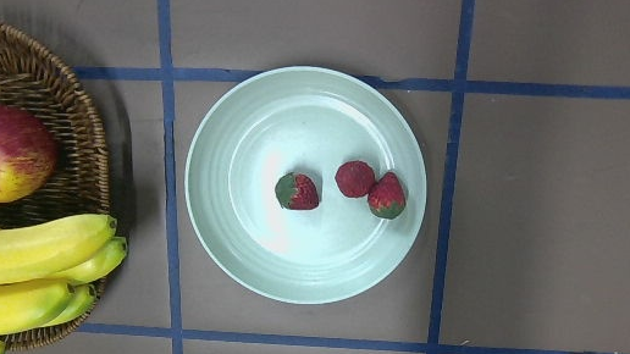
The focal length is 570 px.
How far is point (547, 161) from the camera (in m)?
0.468
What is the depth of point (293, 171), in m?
0.476
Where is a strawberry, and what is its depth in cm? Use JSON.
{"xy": [294, 189], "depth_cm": 45.2}
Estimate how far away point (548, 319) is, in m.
0.507
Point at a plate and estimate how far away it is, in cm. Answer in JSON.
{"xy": [308, 120], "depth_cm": 46.3}
